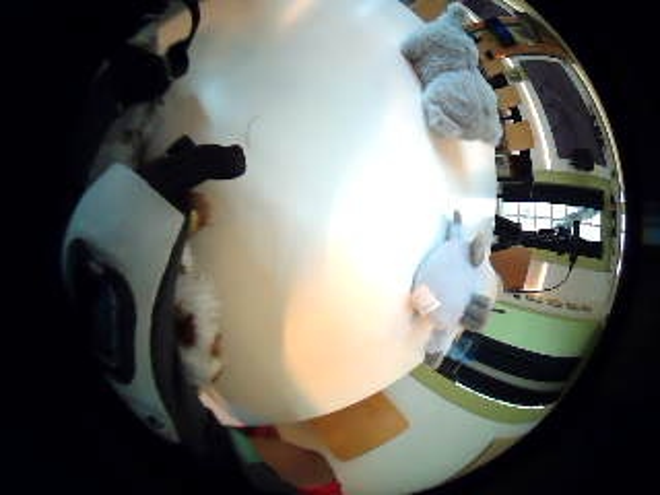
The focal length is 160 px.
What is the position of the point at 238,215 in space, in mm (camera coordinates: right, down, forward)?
(-48, -11, 69)

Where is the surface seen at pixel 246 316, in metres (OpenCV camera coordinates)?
(-0.052, 0.046, 0.077)

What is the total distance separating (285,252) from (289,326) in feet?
0.164

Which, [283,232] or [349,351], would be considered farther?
[349,351]

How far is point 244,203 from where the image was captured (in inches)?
2.71

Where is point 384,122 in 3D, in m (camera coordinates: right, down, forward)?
(0.036, -0.084, 0.093)

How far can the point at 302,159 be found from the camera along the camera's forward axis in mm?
76

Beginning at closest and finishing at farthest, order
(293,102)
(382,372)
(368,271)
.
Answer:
(293,102) < (368,271) < (382,372)

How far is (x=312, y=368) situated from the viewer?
0.337 ft

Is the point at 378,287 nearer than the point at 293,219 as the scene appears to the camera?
No

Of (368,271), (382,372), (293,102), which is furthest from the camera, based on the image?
(382,372)

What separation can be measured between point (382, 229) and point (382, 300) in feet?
0.192

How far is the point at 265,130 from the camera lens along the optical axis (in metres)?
0.065

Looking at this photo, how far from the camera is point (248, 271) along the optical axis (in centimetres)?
7.5

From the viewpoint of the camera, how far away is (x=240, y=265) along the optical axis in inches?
2.86

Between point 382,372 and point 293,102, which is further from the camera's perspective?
point 382,372

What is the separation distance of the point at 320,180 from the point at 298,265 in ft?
0.159

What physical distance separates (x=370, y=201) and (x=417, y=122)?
95 mm

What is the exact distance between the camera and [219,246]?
0.067 m

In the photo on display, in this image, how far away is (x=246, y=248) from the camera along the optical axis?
73 mm

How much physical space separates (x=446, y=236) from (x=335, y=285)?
13.3 cm

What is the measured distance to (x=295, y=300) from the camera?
0.087 metres

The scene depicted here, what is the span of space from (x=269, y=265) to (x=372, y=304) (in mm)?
83
